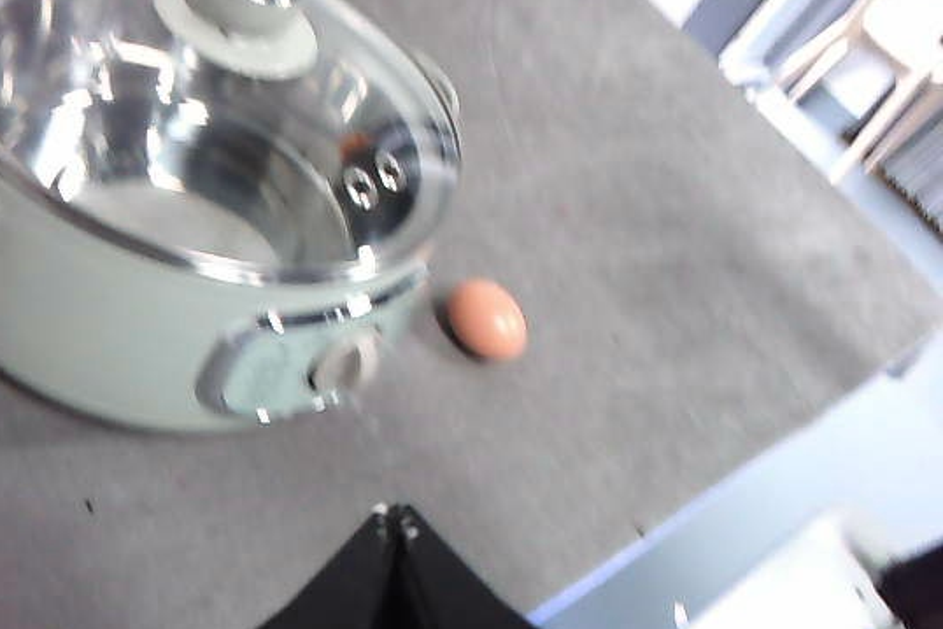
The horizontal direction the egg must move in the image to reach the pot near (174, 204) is left.
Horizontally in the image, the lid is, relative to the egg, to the left.
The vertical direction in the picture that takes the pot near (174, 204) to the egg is down.
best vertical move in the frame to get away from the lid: down
